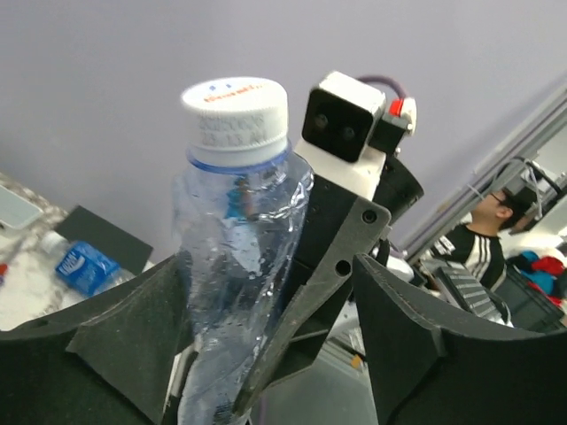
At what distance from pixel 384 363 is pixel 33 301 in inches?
21.11

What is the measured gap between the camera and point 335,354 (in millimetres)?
901

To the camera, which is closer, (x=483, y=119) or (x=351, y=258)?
(x=351, y=258)

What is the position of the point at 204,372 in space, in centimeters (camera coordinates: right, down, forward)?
(-3.4, 6.4, 14.3)

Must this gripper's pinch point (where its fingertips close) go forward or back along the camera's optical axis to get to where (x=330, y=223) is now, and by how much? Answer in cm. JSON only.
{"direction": "forward", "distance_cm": 5.4}

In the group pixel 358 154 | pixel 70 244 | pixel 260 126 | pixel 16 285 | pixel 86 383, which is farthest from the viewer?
pixel 70 244

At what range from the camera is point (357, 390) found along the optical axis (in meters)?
0.85

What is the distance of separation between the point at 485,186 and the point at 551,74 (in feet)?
0.70

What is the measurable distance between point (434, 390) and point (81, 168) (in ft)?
2.36

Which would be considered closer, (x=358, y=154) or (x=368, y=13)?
(x=358, y=154)

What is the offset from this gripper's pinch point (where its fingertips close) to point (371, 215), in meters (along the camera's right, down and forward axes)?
(0.053, -0.020, 0.040)

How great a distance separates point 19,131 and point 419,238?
78.3 cm

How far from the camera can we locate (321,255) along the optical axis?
0.20 metres

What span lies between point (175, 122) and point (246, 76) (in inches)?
5.91

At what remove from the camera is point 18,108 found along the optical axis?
23.42 inches

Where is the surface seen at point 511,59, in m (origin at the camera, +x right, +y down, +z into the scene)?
(0.384, -0.268, 0.585)

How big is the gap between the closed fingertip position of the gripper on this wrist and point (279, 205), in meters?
0.04

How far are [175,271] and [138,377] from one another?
41 mm

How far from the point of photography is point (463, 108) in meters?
0.62

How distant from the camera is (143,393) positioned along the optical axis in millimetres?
101

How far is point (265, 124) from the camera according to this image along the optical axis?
9.8 centimetres

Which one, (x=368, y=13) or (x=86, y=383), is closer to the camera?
(x=86, y=383)

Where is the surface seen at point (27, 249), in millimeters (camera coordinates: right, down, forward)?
(-398, 50, 527)

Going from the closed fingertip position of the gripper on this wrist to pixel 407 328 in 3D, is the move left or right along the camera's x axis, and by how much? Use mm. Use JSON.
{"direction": "right", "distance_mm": 36}

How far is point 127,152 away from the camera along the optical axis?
2.083ft

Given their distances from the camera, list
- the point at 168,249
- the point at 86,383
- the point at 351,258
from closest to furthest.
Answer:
the point at 86,383
the point at 351,258
the point at 168,249

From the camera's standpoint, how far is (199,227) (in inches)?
4.40
